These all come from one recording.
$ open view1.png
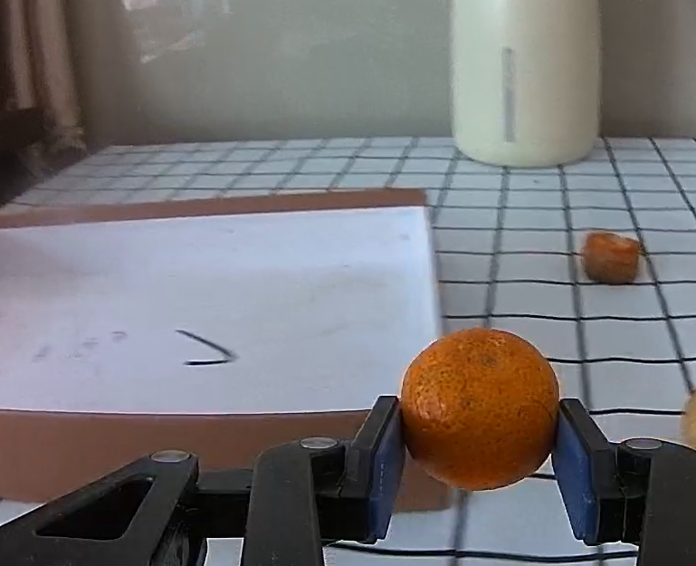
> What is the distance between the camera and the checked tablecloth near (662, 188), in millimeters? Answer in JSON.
{"estimate_mm": 491}
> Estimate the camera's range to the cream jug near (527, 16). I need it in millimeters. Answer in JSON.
{"estimate_mm": 504}
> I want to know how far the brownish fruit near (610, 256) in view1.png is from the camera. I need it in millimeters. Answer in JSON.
{"estimate_mm": 358}
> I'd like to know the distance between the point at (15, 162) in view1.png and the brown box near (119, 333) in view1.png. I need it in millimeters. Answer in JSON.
{"estimate_mm": 498}
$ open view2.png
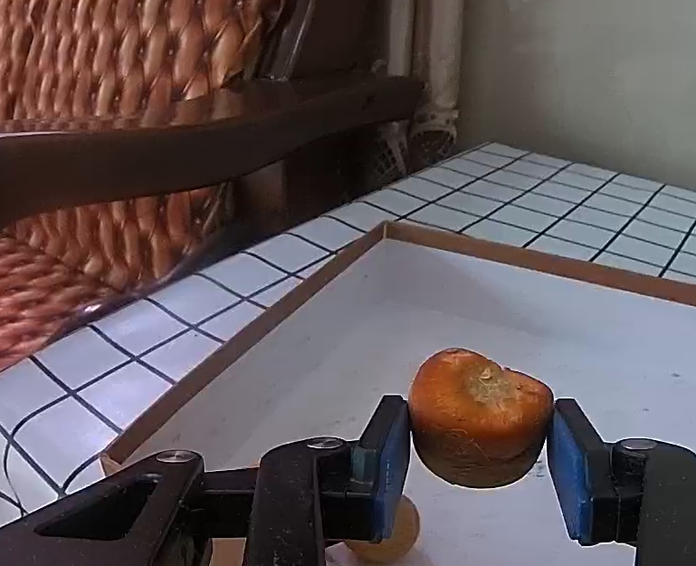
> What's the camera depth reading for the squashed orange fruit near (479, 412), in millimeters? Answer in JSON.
{"estimate_mm": 136}
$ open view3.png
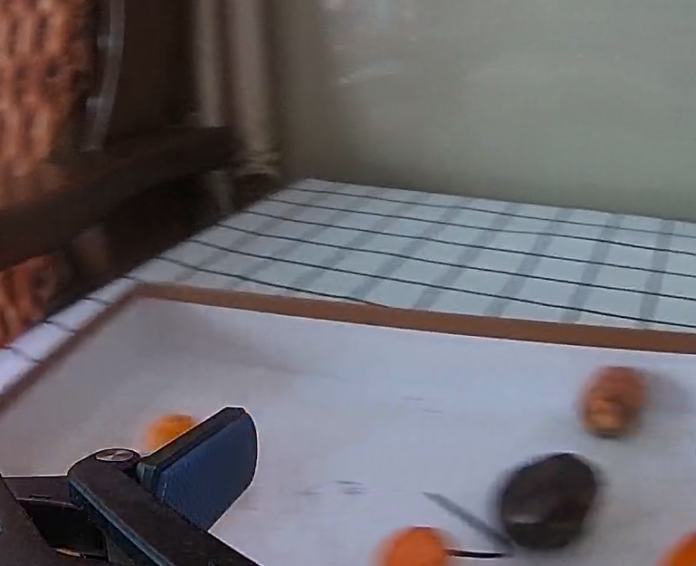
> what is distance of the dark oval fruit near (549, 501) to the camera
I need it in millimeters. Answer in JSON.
{"estimate_mm": 239}
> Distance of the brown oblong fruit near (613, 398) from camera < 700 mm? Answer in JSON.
{"estimate": true}
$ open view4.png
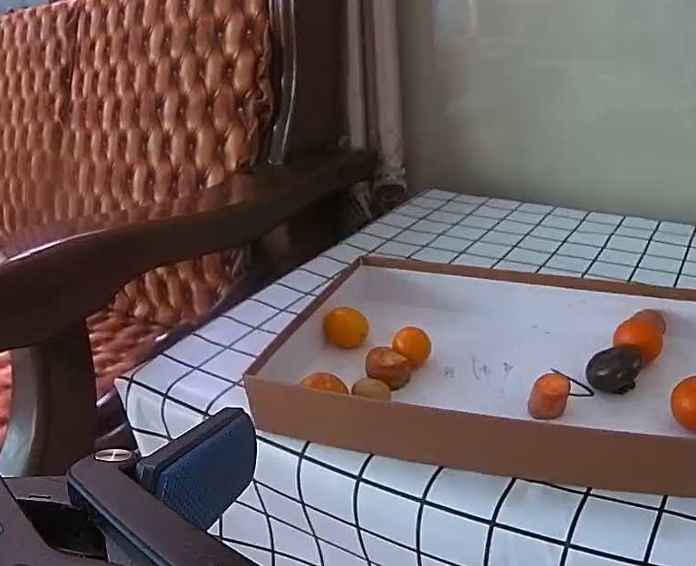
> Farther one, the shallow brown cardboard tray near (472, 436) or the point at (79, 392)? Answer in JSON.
{"estimate": "point at (79, 392)"}
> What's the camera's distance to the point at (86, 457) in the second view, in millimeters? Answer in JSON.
{"estimate_mm": 265}
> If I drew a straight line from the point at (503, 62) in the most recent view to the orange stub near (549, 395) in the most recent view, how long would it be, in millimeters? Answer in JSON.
{"estimate_mm": 577}
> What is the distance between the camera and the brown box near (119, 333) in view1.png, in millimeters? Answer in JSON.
{"estimate_mm": 365}
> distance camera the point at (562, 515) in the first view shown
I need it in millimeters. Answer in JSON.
{"estimate_mm": 218}
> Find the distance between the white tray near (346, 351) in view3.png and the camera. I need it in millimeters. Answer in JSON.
{"estimate_mm": 352}
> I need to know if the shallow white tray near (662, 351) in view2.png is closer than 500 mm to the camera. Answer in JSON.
{"estimate": true}
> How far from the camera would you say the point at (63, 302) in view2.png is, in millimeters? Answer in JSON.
{"estimate_mm": 699}
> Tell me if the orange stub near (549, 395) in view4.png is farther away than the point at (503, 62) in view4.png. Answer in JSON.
{"estimate": false}
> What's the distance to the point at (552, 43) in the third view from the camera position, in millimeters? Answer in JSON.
{"estimate_mm": 584}
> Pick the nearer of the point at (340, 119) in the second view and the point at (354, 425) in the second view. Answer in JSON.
{"estimate": "point at (354, 425) in the second view"}
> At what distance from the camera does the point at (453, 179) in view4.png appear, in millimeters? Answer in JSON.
{"estimate_mm": 988}
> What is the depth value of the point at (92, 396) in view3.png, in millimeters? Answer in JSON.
{"estimate_mm": 345}
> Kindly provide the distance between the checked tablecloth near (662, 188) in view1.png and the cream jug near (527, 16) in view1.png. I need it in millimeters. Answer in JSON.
{"estimate_mm": 179}
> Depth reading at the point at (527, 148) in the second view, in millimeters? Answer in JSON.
{"estimate_mm": 705}
